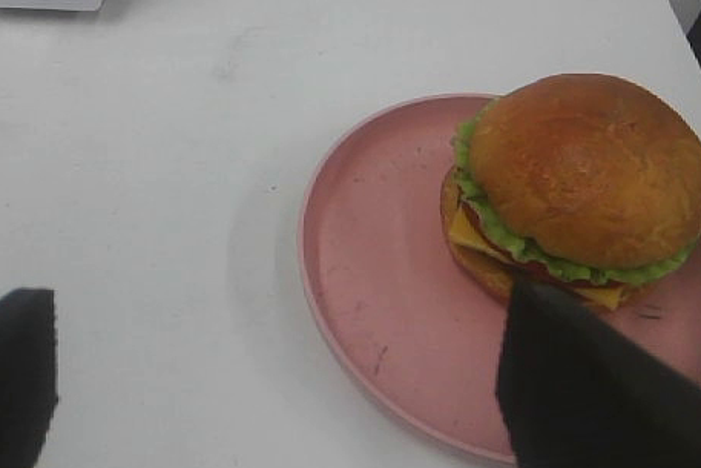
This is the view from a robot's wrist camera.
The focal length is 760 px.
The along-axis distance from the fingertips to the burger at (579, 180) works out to nineteen centimetres.
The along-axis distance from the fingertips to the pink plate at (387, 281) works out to twenty-four centimetres.
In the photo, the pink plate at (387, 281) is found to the right of the gripper.
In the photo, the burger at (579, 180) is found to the right of the gripper.
